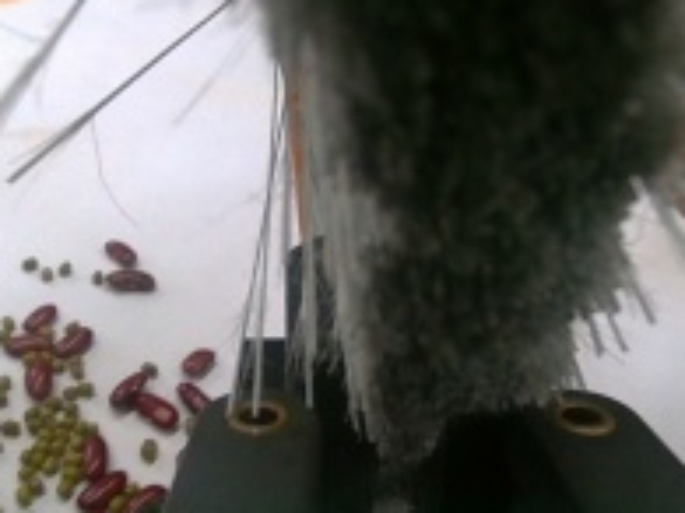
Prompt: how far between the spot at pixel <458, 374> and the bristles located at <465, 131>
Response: It's about 0.026 m.

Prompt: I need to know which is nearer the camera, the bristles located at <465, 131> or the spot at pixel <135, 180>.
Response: That's the bristles located at <465, 131>.

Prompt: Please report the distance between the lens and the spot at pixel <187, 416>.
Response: Close to 0.235 m.

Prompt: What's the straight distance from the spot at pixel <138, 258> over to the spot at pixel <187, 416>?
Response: Best guess: 0.082 m.

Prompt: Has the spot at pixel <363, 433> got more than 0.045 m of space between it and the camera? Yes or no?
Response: Yes

